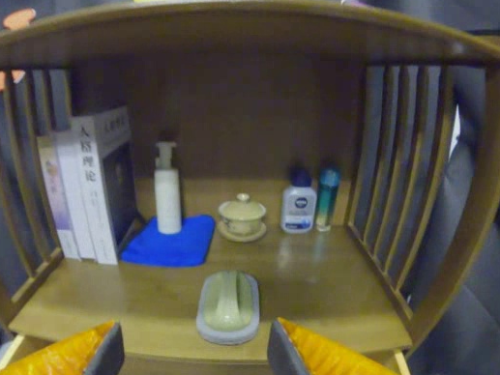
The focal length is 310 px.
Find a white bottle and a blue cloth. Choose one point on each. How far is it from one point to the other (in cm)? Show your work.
White bottle: at (297, 196), depth ~ 54.3 cm
Blue cloth: at (155, 249), depth ~ 50.5 cm
Difference in the image plane ~ 26.8 cm
Depth difference = 54.3 - 50.5 = 3.8 cm
Straight-line distance = sqrt(difference in the image plane**2 + depth difference**2) = sqrt(26.8**2 + 3.8**2) = 27.1 cm
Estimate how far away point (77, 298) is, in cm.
40.6
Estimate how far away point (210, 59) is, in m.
0.486
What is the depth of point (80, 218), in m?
0.463
